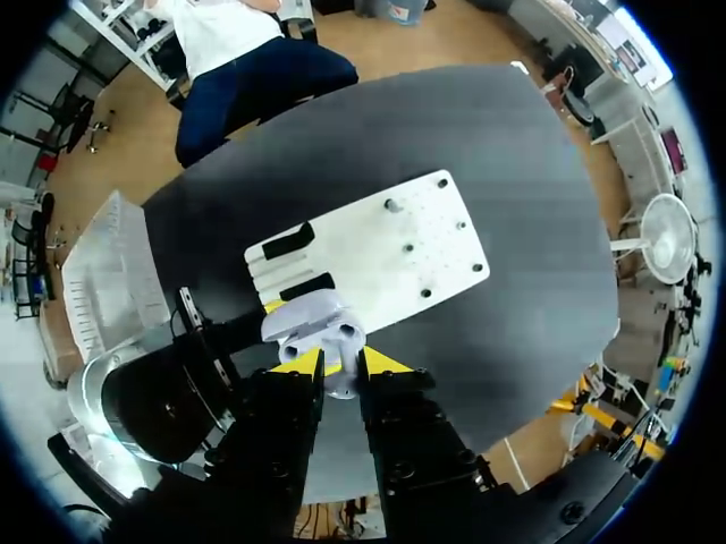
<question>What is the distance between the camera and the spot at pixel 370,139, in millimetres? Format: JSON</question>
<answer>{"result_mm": 305}</answer>
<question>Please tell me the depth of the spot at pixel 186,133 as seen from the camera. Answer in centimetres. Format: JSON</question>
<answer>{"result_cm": 55.6}</answer>
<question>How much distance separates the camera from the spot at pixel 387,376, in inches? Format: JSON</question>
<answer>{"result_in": 3.9}</answer>
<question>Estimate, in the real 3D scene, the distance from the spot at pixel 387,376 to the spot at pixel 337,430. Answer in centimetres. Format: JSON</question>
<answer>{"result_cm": 28.6}</answer>
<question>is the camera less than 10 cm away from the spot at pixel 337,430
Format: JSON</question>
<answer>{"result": false}</answer>
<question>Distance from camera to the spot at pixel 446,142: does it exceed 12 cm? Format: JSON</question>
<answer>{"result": true}</answer>
